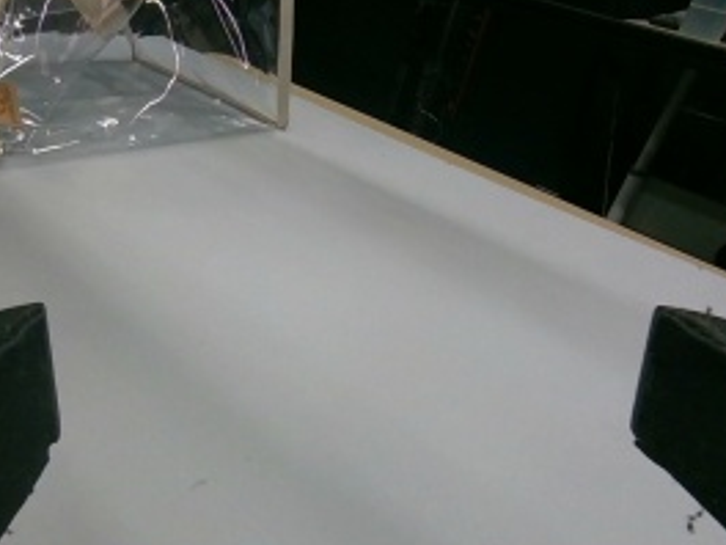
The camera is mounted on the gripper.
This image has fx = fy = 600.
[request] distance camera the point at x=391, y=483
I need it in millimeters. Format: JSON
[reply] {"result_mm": 205}
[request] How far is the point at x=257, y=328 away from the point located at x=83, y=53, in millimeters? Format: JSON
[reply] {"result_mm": 308}
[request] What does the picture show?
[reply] A mostly empty white surface seen between two dark gripper fingers, with part of a clear, shiny-walled container at the upper left.
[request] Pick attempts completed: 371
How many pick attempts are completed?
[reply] 371 pick attempts
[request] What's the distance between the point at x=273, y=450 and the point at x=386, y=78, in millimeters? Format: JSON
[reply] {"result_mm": 1718}
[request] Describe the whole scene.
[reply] A plain white tabletop with a tan edge fills most of the view, with a dark gripper finger at each side. At the upper left is part of a clear container with shiny, reflective material in or around it. Beyond the table's edge the background is mostly dark.
